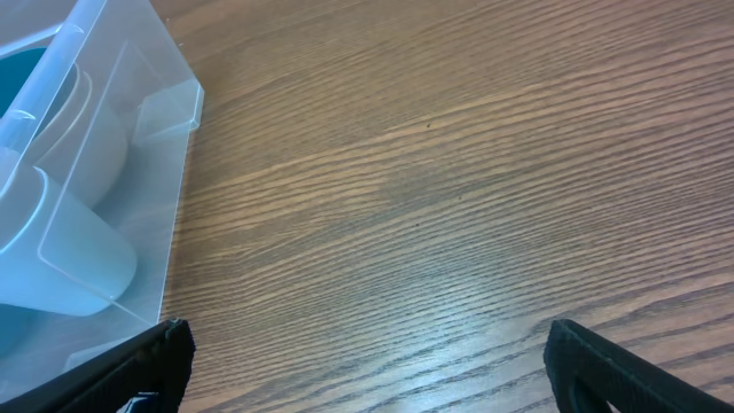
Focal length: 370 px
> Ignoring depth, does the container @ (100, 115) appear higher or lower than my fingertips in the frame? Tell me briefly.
In the frame, the container @ (100, 115) appears higher than the fingertips.
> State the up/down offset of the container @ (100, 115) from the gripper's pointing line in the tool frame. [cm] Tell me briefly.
Approximately 2.6 cm up.
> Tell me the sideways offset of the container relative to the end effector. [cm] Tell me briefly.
16.8 cm to the left or so.
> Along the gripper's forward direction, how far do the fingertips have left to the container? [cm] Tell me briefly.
Looks like 16.3 cm.
